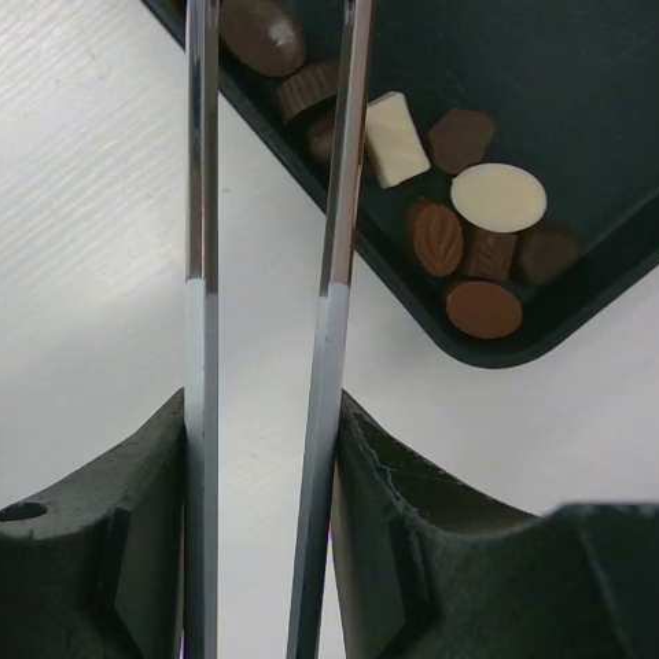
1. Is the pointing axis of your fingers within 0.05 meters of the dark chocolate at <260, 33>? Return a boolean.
true
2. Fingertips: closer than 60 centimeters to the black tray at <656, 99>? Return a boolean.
true
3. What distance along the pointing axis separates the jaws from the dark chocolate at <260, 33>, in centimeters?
15.0
